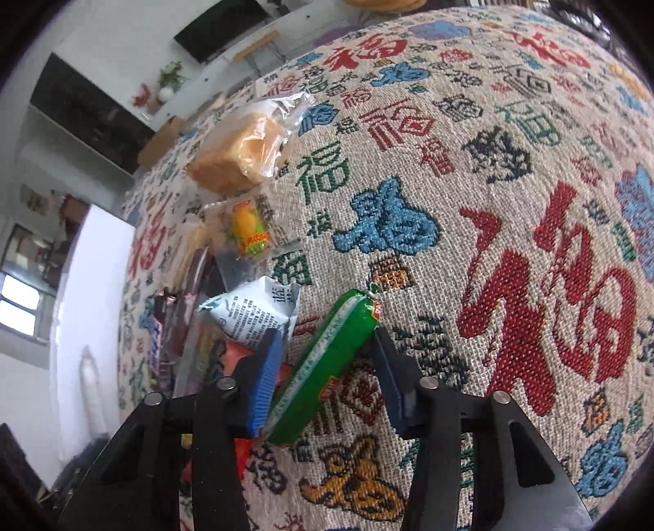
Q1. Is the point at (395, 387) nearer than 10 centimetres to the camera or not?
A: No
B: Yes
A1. B: Yes

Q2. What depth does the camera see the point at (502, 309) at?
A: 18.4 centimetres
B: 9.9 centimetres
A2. B: 9.9 centimetres

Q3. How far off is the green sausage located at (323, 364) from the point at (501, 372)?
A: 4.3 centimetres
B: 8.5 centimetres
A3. B: 8.5 centimetres

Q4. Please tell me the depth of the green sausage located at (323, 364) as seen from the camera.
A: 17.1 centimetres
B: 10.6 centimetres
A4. B: 10.6 centimetres

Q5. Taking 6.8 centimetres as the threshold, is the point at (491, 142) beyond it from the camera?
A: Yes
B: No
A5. A: Yes

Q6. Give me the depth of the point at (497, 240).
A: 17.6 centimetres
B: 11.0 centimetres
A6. B: 11.0 centimetres

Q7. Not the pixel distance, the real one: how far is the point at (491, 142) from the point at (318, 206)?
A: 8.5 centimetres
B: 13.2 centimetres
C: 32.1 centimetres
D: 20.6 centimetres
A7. B: 13.2 centimetres

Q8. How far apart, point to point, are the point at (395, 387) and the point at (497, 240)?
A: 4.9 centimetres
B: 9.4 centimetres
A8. B: 9.4 centimetres

